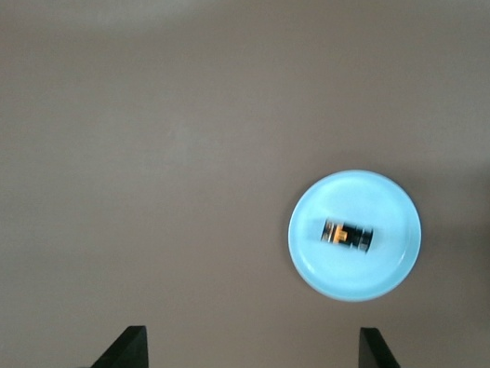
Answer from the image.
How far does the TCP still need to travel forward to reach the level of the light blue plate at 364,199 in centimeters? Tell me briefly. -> Looks like 35.6 centimeters.
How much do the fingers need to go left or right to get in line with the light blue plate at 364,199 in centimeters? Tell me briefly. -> Should be 13.6 centimeters to the right.
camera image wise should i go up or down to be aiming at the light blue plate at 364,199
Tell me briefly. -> Nudge it up.
